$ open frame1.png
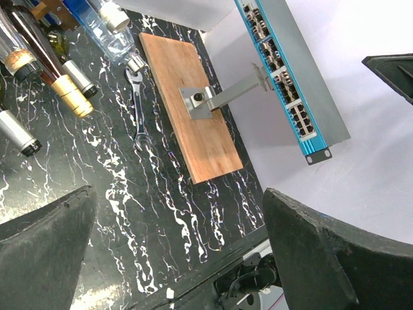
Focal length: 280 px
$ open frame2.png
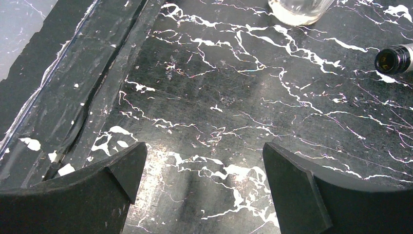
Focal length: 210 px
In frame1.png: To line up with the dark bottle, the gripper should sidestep left.
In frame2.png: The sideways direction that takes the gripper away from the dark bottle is left.
